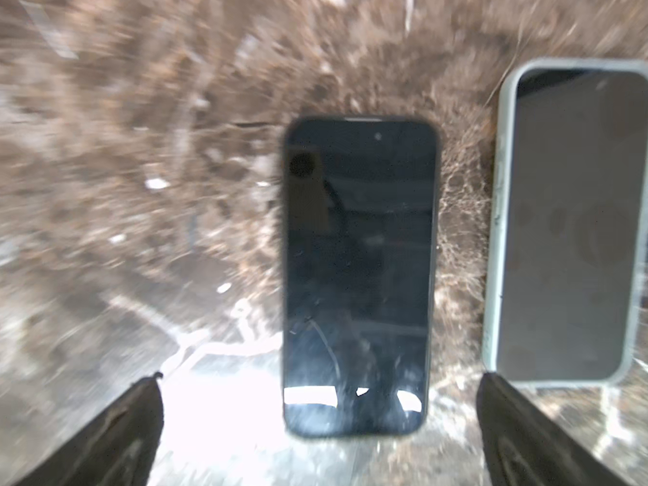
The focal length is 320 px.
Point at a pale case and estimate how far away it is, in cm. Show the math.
Position in the image: (573, 222)
Edge pixels: (561, 387), (584, 59)
Size in pixels = sqrt((584 - 561)^2 + (387 - 59)^2) = 329 px
Physical size: about 15.2 cm
Depth = focal length * physical size / size in pixels = 320 * 15.2 / 329 = 14.8 cm
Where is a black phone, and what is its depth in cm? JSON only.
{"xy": [357, 272], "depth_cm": 15.7}
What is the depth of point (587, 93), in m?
0.15
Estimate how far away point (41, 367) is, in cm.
15.8
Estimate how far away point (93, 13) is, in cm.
14.5
